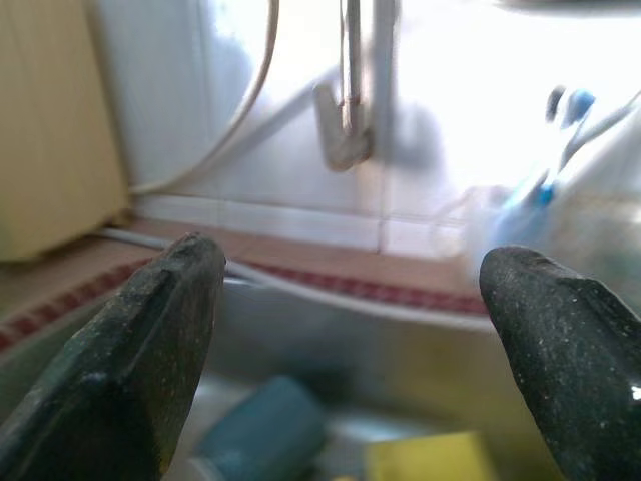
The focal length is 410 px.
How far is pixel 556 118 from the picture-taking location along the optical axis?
0.241 m

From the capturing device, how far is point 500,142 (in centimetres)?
33.7

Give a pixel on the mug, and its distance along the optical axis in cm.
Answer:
(265, 435), 30.9 cm

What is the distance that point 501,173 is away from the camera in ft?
1.131

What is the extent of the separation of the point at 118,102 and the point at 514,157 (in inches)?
16.41

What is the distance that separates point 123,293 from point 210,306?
0.081 feet

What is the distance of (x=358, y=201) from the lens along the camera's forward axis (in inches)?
15.75

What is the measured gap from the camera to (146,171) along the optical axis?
475 mm

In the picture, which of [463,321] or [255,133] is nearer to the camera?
[463,321]

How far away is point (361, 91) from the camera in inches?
13.45

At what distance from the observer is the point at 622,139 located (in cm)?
30.6

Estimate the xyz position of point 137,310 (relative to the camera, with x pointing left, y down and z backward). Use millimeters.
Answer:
(29, 12, -64)

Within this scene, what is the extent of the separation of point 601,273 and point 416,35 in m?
0.226

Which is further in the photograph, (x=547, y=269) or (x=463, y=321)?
(x=463, y=321)

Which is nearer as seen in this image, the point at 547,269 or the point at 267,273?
the point at 547,269

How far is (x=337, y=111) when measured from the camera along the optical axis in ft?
0.998

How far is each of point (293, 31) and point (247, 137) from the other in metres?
0.111

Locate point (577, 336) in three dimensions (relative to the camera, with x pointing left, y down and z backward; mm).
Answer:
(-42, 17, -66)
